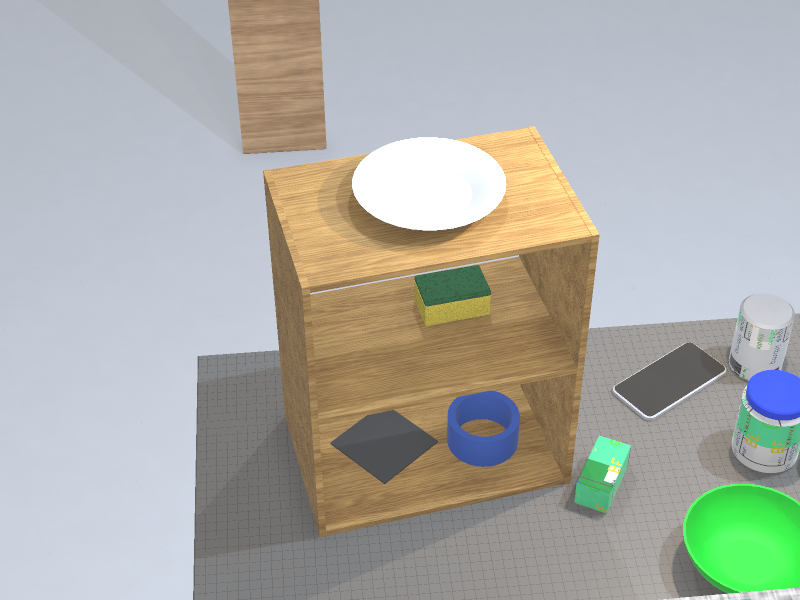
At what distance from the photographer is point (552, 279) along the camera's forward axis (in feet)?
5.54

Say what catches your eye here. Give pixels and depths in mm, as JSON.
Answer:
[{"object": "sponge", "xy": [452, 295], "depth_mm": 1697}, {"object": "plate", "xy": [429, 183], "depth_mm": 1586}]

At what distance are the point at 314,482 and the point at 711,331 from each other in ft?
2.22

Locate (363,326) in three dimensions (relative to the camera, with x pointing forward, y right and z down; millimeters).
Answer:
(1714, -46, 33)

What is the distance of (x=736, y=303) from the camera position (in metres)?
3.40

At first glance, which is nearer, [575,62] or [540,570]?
[540,570]

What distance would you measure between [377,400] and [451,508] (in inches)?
9.17

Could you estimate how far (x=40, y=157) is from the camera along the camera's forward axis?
3870mm

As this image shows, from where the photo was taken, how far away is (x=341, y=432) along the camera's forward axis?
1.86 m

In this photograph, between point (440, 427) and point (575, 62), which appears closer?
point (440, 427)

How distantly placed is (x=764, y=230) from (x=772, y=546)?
79.37 inches

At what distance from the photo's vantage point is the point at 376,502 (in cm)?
176.8

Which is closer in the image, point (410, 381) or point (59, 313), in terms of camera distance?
point (410, 381)

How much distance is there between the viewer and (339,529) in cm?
173.8

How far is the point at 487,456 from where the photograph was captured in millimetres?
1798

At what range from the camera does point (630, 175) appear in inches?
149.24

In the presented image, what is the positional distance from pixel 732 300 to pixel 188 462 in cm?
139.2

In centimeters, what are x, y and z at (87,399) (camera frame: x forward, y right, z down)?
(316.4, -72.0, 22.9)
